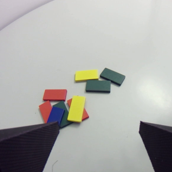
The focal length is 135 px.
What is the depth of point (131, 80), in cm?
23.9
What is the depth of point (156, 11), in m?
0.39
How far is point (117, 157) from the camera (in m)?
0.17
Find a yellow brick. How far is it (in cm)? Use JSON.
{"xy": [86, 75], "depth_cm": 24.2}
